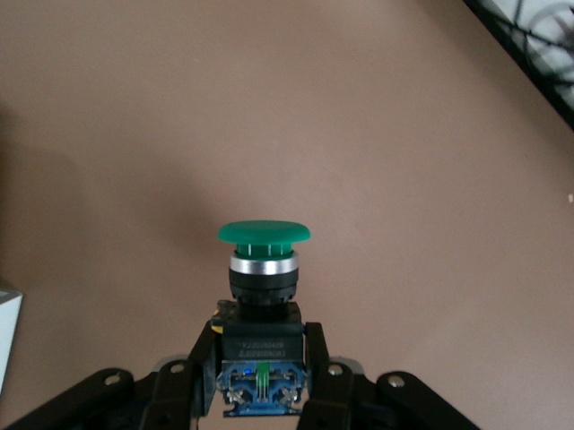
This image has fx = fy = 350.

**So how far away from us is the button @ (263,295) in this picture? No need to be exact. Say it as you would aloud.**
Fourteen centimetres

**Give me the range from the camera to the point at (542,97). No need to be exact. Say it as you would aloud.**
Forty-three centimetres

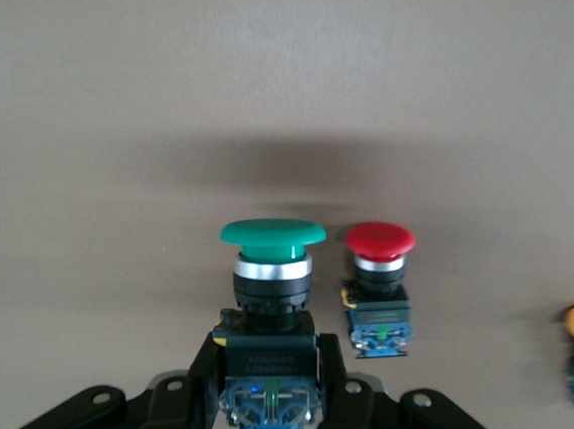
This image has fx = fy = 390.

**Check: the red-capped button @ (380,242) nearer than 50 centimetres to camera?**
Yes

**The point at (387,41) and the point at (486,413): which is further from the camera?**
The point at (486,413)

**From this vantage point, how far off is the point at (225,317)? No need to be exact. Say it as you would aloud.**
Fifteen centimetres

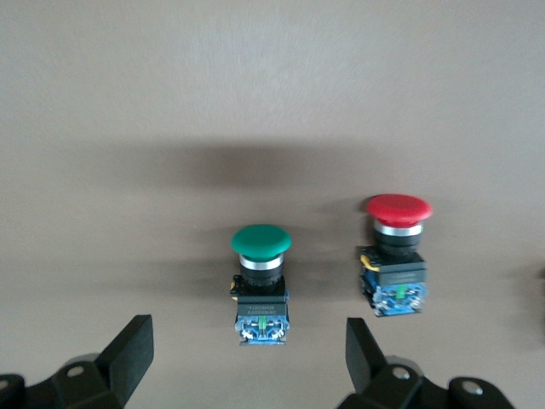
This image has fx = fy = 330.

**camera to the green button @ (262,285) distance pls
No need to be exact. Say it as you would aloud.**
Twenty-two centimetres

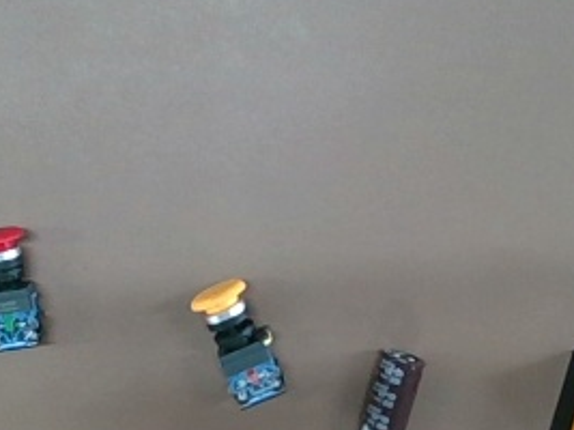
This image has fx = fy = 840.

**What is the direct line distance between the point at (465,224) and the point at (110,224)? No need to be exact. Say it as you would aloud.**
Twenty-four centimetres

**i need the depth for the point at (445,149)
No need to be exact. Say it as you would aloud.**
Fifty-six centimetres

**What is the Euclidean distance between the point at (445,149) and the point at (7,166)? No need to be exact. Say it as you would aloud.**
Twenty-nine centimetres

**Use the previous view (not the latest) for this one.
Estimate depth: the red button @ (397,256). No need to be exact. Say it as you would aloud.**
Twenty-one centimetres

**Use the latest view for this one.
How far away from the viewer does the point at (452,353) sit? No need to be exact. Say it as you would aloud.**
Fifty-eight centimetres

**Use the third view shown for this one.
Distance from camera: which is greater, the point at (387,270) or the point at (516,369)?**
The point at (516,369)

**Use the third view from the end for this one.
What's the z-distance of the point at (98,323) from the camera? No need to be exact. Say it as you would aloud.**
Twenty-seven centimetres

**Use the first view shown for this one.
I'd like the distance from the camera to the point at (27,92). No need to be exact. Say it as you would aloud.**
Thirty-eight centimetres

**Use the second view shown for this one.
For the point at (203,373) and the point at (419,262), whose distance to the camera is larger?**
The point at (419,262)

